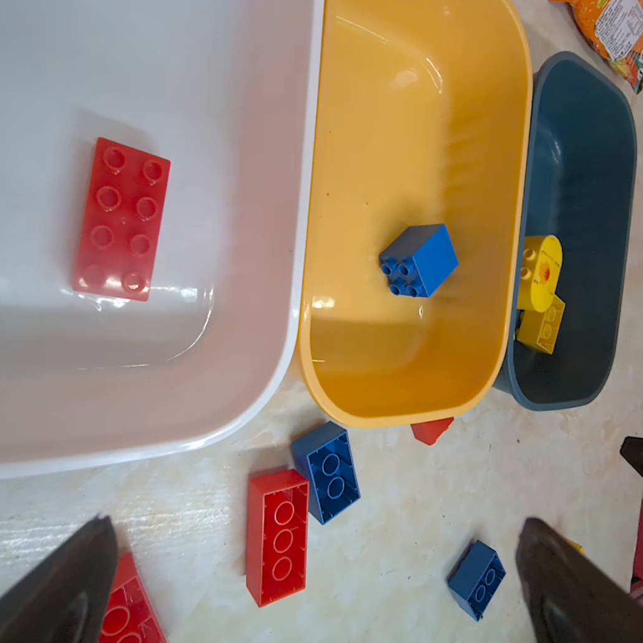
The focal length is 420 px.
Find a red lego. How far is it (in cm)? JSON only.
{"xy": [127, 182], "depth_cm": 18.9}
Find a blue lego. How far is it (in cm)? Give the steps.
Position in the image: (417, 259)
Edges: (383, 273), (453, 250)
Size in pixels = sqrt((453 - 383)^2 + (273 - 250)^2) = 74 px
Physical size ≈ 5.1 cm
Distance from the camera = focal length * physical size / size in pixels = 420 * 5.1 / 74 = 28.9 cm
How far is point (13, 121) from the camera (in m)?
0.18
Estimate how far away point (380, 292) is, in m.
0.30
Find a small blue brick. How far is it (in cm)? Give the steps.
Position in the image: (475, 580)
Edges: (456, 567), (495, 591)
Size in pixels = sqrt((495 - 456)^2 + (591 - 567)^2) = 46 px
Physical size ≈ 4.1 cm
Distance from the camera = focal length * physical size / size in pixels = 420 * 4.1 / 46 = 37.4 cm
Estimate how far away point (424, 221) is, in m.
0.32
